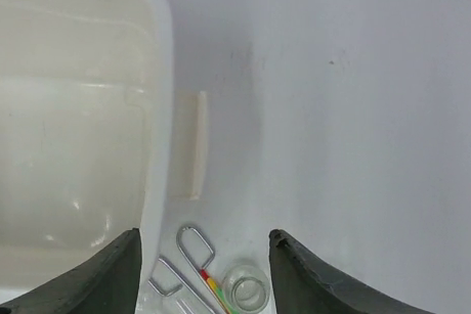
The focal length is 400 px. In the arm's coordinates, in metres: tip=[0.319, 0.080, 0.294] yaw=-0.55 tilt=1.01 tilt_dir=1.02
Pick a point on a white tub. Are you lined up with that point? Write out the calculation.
White tub: at (29, 71)
Spot straight below the gripper: (206, 240)
Offset right in the image ≈ -0.192 m
Offset up in the image ≈ 0.180 m
Image right, in the arm's axes = (cos(yaw), sin(yaw)) = (cos(-0.55), sin(-0.55)) = (0.853, -0.523)
Image up, in the arm's axes = (-sin(yaw), cos(yaw)) = (0.523, 0.853)
Move = offset right × image right + offset up × image up = -0.192 × (0.853, -0.523) + 0.180 × (0.523, 0.853) = (-0.070, 0.254) m
Target = tip + move = (0.319, 0.080) + (-0.070, 0.254) = (0.249, 0.334) m
Length of the move = √((-0.070)² + 0.254²) = 0.263 m
Lined up (within 0.02 m)? 0.263 ≥ 0.02, so no
